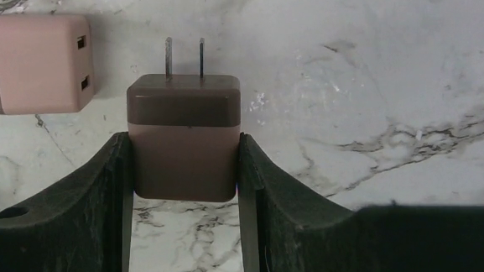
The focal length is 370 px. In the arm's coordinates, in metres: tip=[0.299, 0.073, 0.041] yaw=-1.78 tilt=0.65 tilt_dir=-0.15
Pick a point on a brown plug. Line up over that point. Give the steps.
Brown plug: at (184, 106)
Spot straight below the gripper: (187, 142)
Offset right in the image ≈ 0.001 m
Offset up in the image ≈ 0.019 m
Image right, in the arm's axes = (cos(yaw), sin(yaw)) = (cos(-1.78), sin(-1.78)) = (-0.208, -0.978)
Image up, in the arm's axes = (-sin(yaw), cos(yaw)) = (0.978, -0.208)
Move = offset right * image right + offset up * image up = 0.001 * (-0.208, -0.978) + 0.019 * (0.978, -0.208) = (0.018, -0.005) m
Target = tip + move = (0.299, 0.073) + (0.018, -0.005) = (0.317, 0.068) m
Length of the move = sqrt(0.018^2 + (-0.005)^2) = 0.019 m
Lined up before moving (within 0.02 m)? 0.019 < 0.02, so yes
